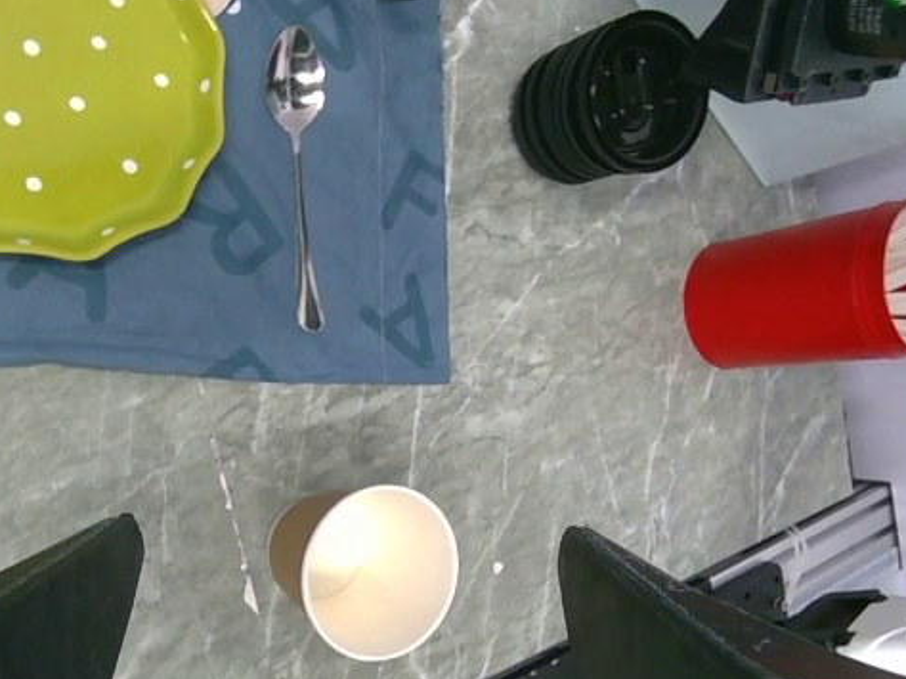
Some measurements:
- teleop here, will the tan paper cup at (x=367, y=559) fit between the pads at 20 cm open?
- Yes.
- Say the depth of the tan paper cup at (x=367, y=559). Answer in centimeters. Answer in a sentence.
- The z-distance from the camera to the tan paper cup at (x=367, y=559) is 46.6 cm.
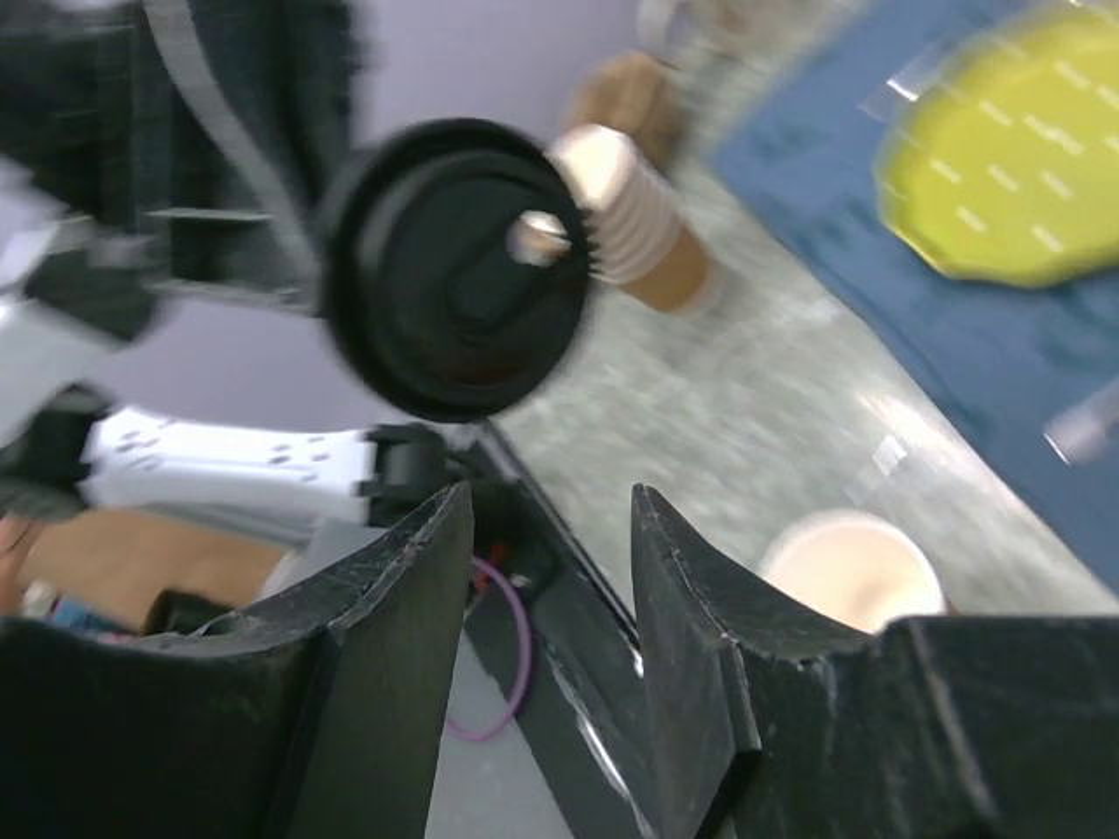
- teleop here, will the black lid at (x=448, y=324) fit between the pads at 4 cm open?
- No.
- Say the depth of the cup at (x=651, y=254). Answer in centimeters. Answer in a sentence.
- The z-distance from the camera to the cup at (x=651, y=254) is 51.3 cm.
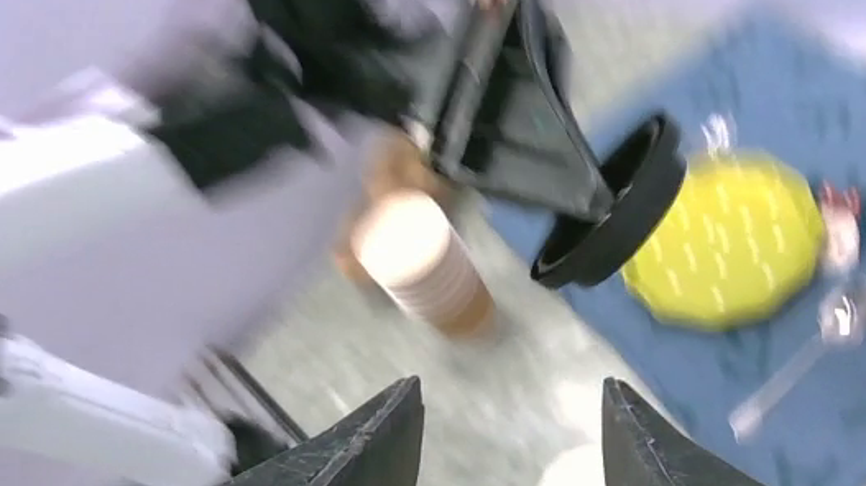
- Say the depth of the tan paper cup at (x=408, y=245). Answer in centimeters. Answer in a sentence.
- The z-distance from the camera to the tan paper cup at (x=408, y=245) is 57.9 cm.
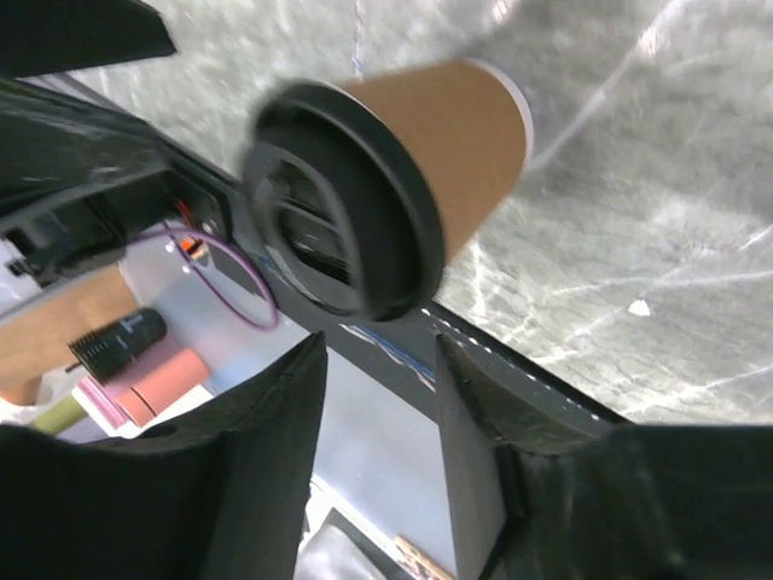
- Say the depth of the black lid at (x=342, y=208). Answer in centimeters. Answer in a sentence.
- The z-distance from the camera to the black lid at (x=342, y=208) is 13.0 cm.
